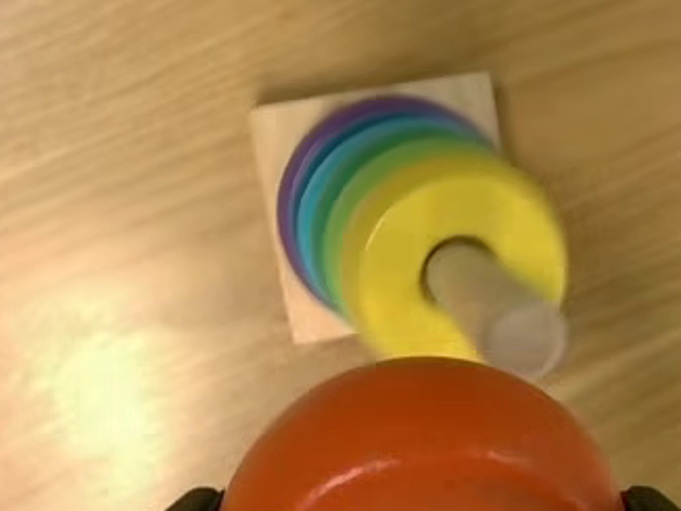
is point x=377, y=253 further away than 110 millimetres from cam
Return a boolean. true
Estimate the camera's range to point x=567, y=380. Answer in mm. approx. 323 millimetres
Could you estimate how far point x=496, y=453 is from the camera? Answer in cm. approx. 7.7 centimetres
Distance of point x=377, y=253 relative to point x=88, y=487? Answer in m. approx. 0.196 metres
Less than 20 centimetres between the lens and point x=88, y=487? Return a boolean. false
